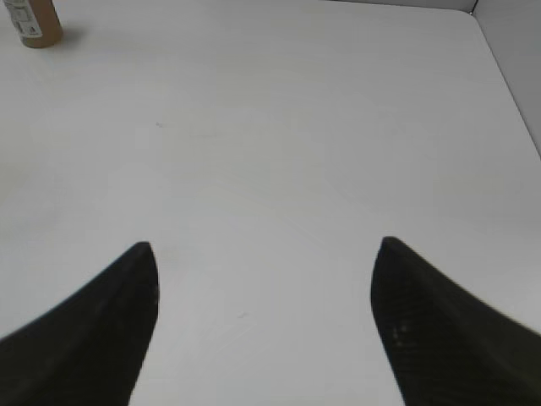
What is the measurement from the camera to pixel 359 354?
0.30 meters

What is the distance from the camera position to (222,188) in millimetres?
389

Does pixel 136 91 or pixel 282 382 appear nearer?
pixel 282 382

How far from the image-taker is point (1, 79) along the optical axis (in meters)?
0.47

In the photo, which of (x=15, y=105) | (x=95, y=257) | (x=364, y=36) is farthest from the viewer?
(x=364, y=36)

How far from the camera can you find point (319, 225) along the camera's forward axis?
0.37 metres

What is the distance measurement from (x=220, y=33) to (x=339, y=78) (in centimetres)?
17.2

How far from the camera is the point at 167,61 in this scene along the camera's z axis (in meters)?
0.51

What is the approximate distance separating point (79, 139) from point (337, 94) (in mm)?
282

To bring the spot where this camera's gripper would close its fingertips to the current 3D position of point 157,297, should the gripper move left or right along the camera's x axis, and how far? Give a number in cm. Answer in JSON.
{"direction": "left", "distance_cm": 3.2}

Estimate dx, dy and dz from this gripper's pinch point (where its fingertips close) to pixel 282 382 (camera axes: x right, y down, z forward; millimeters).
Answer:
(8, 109, 166)

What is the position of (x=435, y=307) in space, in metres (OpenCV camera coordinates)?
(0.033, 0.024, 0.085)

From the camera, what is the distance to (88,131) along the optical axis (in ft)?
1.40

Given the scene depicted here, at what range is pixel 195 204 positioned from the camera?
0.38 metres

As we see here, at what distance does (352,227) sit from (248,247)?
0.309ft

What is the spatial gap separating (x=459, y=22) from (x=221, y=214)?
459mm

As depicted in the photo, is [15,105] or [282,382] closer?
[282,382]

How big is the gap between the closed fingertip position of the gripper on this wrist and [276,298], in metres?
0.21

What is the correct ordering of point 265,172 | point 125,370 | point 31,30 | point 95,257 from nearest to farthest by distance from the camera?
point 125,370 < point 95,257 < point 265,172 < point 31,30

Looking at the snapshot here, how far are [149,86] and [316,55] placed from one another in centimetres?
20.9

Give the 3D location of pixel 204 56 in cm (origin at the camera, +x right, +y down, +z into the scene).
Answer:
(-8.4, -16.2, 51.4)

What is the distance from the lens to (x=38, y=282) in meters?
0.33

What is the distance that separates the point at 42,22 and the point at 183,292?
1.225 feet

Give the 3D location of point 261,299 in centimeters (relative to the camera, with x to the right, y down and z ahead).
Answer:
(-0.8, 8.7, 32.4)

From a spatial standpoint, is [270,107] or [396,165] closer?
[396,165]

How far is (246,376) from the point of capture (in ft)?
0.95

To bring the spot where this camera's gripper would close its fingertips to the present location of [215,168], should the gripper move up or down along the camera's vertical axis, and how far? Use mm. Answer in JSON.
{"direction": "up", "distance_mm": 44}
